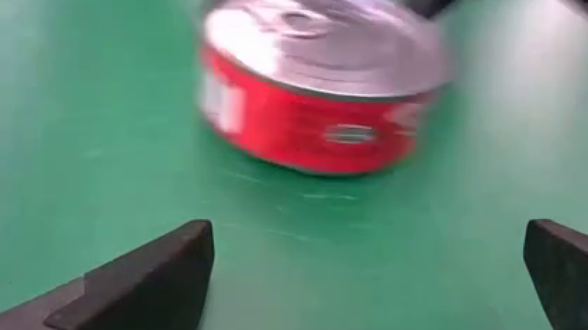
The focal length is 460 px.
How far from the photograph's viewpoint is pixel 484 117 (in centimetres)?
19.8

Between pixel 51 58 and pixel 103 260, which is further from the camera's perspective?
pixel 51 58

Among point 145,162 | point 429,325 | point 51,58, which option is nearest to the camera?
point 429,325

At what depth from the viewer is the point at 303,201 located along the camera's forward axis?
0.470ft

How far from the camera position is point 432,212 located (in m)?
0.15

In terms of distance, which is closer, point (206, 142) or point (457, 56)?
point (206, 142)

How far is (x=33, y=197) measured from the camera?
0.13 metres

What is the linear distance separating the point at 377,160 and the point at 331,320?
0.06 metres

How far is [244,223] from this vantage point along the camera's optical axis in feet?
0.44

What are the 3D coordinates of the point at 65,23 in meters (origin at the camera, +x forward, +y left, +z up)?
(0.200, 0.097, 0.060)

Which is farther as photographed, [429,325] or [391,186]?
[391,186]

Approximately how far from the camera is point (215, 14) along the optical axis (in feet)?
0.50

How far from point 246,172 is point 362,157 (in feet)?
0.12

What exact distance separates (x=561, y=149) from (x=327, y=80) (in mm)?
122

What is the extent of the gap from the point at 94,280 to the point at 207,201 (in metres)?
0.06

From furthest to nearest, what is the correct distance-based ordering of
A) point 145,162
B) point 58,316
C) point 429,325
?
1. point 145,162
2. point 429,325
3. point 58,316

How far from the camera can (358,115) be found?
5.30 inches

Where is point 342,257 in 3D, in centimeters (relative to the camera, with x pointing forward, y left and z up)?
(13.0, -1.4, -2.6)

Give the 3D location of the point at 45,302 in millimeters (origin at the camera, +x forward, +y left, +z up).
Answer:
(68, 36, -20)

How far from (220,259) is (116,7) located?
15.0 cm

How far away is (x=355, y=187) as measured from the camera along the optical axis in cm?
15.2

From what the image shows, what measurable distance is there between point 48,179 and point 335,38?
3.86 inches

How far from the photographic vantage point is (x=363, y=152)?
146 mm
